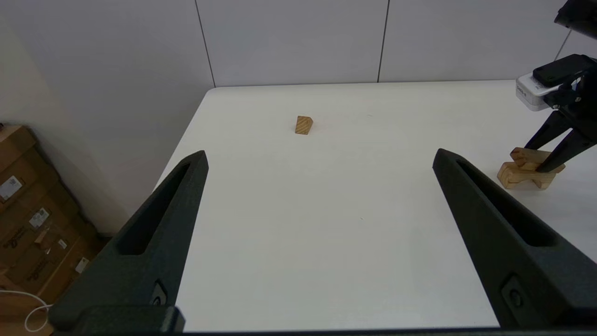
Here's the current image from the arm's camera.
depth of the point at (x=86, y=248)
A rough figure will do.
118 cm
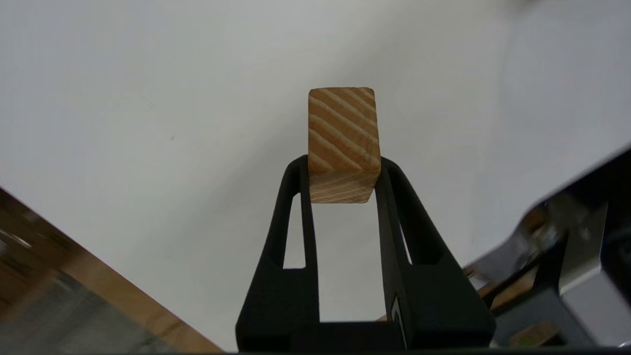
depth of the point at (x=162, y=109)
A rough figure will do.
33 cm
